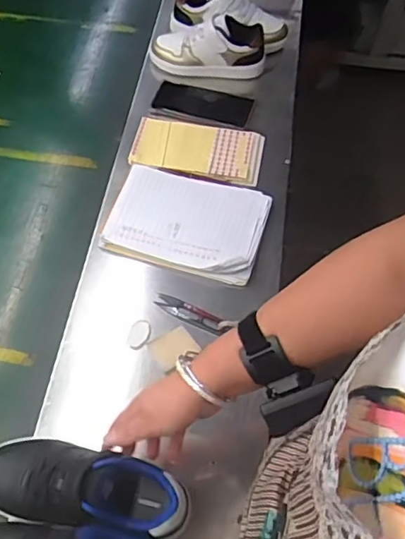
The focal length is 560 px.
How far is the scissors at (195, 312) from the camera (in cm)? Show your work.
Edge pixels: (155, 300), (230, 329)
Actual size parallel to the image plane ~ 10.3 cm
Size in pixels = sqrt((230 - 155)**2 + (329 - 300)**2) = 80 px
Distance from the camera = focal length * actual size / size in pixels = 560 * 10.3 / 80 = 72.1 cm
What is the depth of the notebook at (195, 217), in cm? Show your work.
Edge pixels: (113, 203), (260, 242)
Actual size parallel to the image plane ~ 21.4 cm
Size in pixels = sqrt((260 - 113)**2 + (242 - 203)**2) = 152 px
Distance from the camera = focal length * actual size / size in pixels = 560 * 21.4 / 152 = 78.8 cm
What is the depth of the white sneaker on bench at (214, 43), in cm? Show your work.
Edge pixels: (151, 43), (265, 49)
Actual size parallel to the image plane ~ 19.4 cm
Size in pixels = sqrt((265 - 151)**2 + (49 - 43)**2) = 114 px
Distance from the camera = focal length * actual size / size in pixels = 560 * 19.4 / 114 = 95.3 cm
